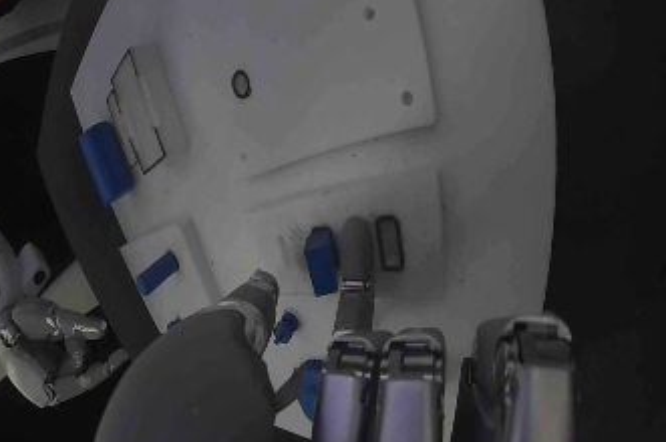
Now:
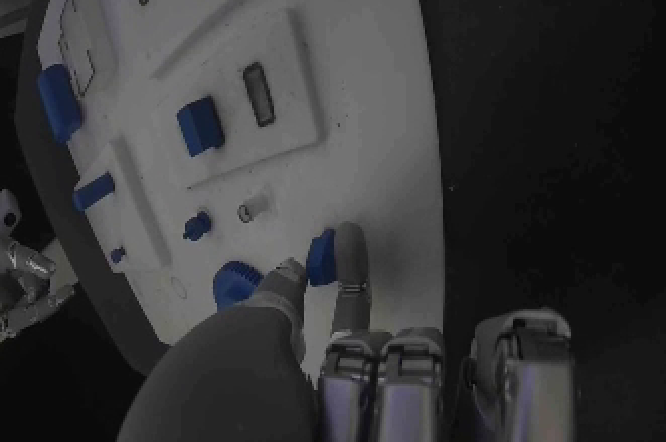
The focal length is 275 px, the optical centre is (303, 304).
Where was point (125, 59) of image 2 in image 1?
[201, 142]
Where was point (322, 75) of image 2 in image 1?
[453, 238]
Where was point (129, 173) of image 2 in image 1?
[199, 259]
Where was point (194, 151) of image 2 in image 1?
[313, 286]
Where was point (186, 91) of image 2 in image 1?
[296, 211]
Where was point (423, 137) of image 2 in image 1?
[528, 305]
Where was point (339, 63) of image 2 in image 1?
[471, 233]
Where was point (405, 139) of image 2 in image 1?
[513, 304]
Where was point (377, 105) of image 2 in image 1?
[496, 275]
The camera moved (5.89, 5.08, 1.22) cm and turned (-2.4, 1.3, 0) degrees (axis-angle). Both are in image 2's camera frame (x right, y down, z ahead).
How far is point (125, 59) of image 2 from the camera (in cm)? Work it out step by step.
Match in image 1: (201, 142)
Lens distortion: too large to triangulate
Estimated depth ≈ 14.4 cm
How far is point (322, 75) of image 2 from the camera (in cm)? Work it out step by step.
Match in image 1: (453, 238)
Lens distortion: too large to triangulate
Estimated depth ≈ 10.4 cm
